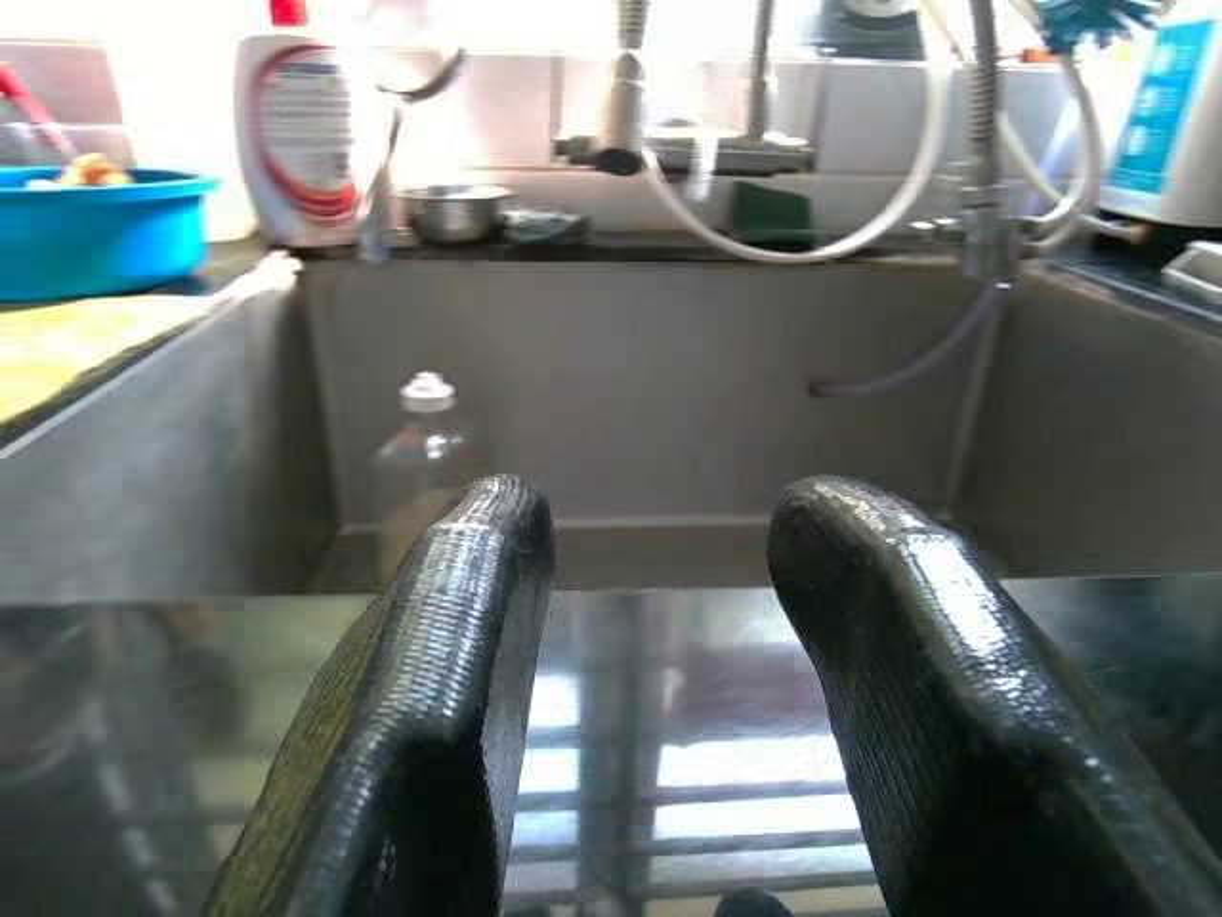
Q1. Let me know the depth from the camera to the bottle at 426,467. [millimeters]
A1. 479

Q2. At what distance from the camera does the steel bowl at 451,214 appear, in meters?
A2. 0.533

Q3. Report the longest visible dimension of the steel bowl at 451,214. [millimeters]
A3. 65

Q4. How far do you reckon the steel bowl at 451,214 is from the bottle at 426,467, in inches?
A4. 7.2

